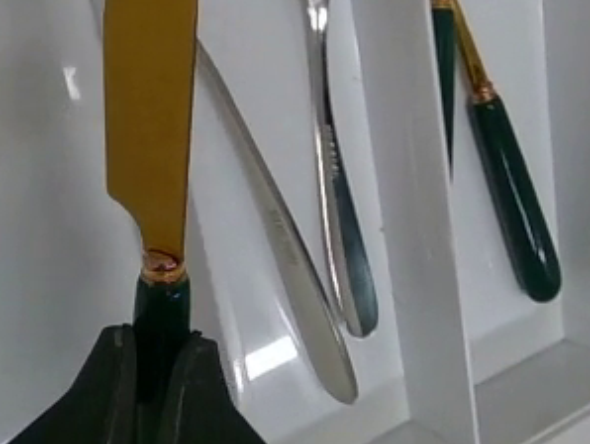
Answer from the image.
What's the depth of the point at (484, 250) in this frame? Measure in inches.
Estimated at 11.3 in.
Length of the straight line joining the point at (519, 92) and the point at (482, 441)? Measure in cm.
Close to 12.0 cm.
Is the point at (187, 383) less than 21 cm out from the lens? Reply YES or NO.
YES
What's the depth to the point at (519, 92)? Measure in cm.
That's 28.4 cm.
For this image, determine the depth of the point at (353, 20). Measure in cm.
It's about 23.8 cm away.
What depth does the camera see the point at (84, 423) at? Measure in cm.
Somewhere near 9.3 cm.
